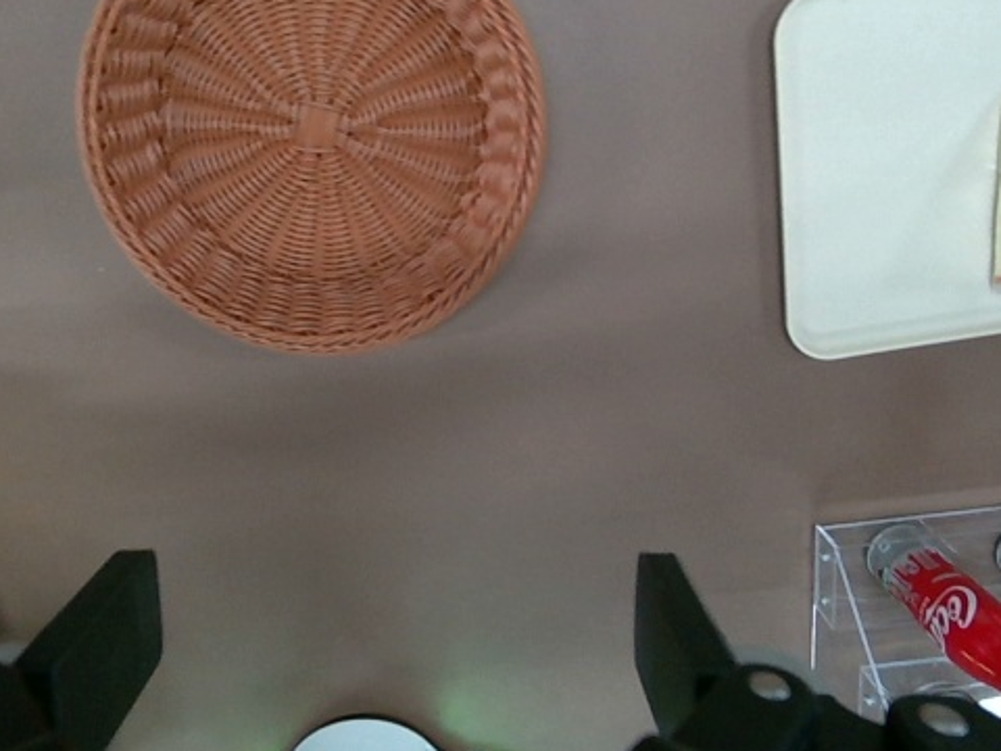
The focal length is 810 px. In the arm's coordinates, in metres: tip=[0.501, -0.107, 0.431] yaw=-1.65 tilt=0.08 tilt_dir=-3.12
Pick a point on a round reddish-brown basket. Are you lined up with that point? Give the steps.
Round reddish-brown basket: at (313, 132)
Spot straight below the gripper: (438, 233)
Error right in the picture ≈ -0.082 m
Error up in the picture ≈ 0.070 m
Picture right, in the arm's axes = (cos(yaw), sin(yaw)) = (cos(-1.65), sin(-1.65)) = (-0.079, -0.997)
Picture up, in the arm's axes = (-sin(yaw), cos(yaw)) = (0.997, -0.079)
Move = error right * picture right + error up * picture up = -0.082 * (-0.079, -0.997) + 0.070 * (0.997, -0.079) = (0.076, 0.076) m
New position = tip + move = (0.501, -0.107) + (0.076, 0.076) = (0.577, -0.031) m
Distance to move = sqrt(0.076^2 + 0.076^2) = 0.107 m
Lined up (within 0.02 m)? 0.107 >= 0.02, so no
